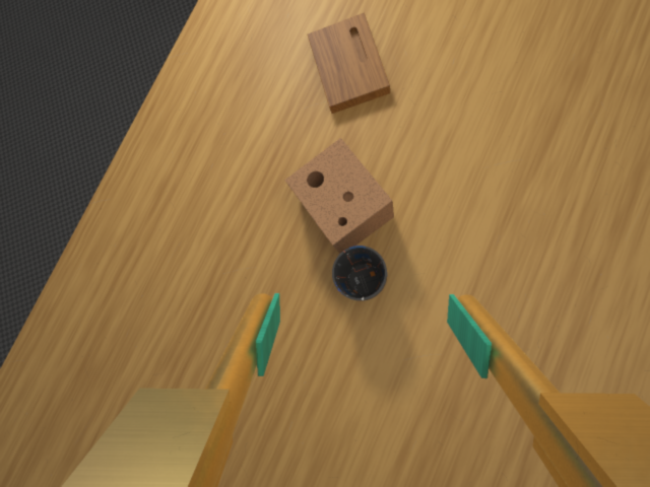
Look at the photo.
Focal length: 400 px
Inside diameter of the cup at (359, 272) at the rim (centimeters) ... 4 cm
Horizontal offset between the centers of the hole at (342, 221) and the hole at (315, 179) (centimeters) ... 5 cm
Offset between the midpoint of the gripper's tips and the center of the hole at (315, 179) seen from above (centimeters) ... 14 cm
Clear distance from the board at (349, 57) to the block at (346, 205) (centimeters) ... 6 cm
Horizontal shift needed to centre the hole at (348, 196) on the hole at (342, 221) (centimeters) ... 2 cm
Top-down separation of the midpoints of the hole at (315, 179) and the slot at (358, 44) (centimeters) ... 17 cm
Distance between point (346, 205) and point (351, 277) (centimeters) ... 8 cm
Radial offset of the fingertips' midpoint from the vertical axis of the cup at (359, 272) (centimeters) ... 5 cm
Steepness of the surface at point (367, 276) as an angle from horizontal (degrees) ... 0°
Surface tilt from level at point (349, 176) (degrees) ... 0°
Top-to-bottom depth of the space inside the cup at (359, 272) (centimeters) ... 5 cm
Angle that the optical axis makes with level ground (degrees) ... 74°
